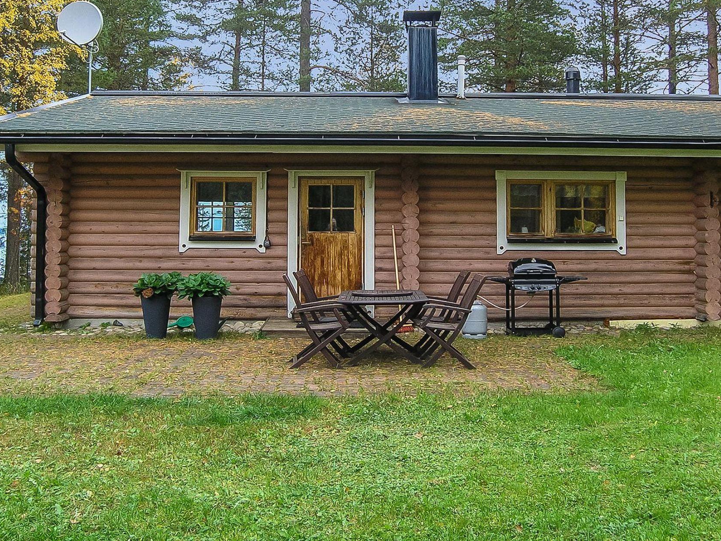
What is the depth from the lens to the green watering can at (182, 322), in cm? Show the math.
Edge pixels: (167, 326), (193, 320)
Physical size across the view: about 34.7 cm
Size in the image = sqrt((193 - 167)^2 + (326 - 320)^2) = 27 px
Focal length: about 620 px
Distance = focal length * physical size / size in the image = 620 * 34.7 / 27 = 796.8 cm
